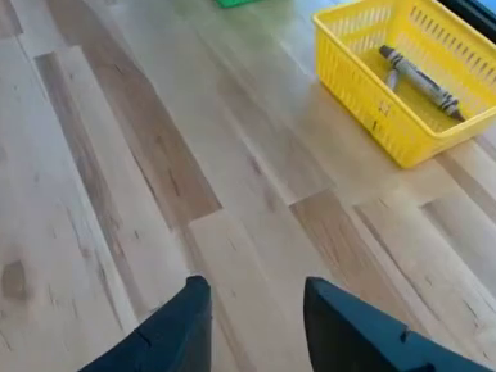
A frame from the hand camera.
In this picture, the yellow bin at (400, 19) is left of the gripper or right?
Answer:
That's right.
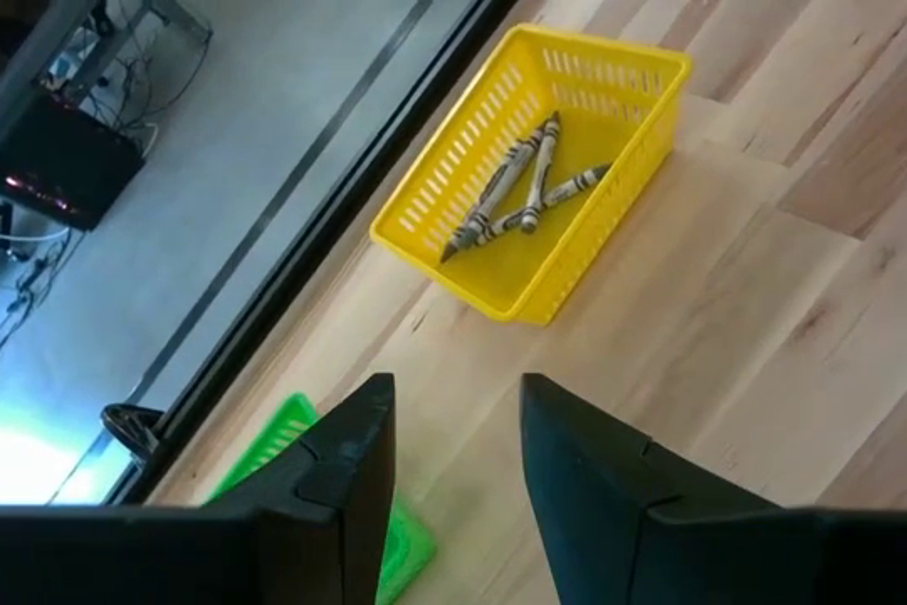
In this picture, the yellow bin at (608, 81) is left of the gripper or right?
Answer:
That's right.
